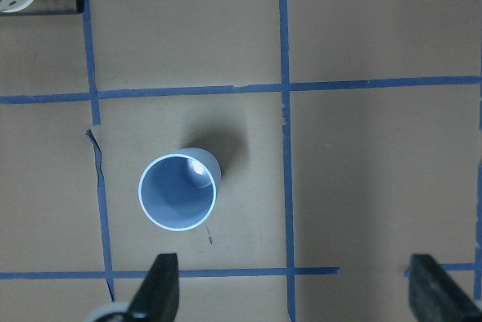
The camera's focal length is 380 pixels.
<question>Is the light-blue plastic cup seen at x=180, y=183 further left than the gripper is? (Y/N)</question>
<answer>Y.</answer>
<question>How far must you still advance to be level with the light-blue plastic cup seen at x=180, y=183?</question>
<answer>Approx. 31.2cm.</answer>
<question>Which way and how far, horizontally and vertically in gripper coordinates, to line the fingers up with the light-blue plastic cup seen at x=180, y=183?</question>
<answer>Left by 11.7cm / down by 4.9cm.</answer>
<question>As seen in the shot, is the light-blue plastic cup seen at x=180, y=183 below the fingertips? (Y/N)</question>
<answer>N.</answer>
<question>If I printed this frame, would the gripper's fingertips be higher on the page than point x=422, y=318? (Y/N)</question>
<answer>Y.</answer>
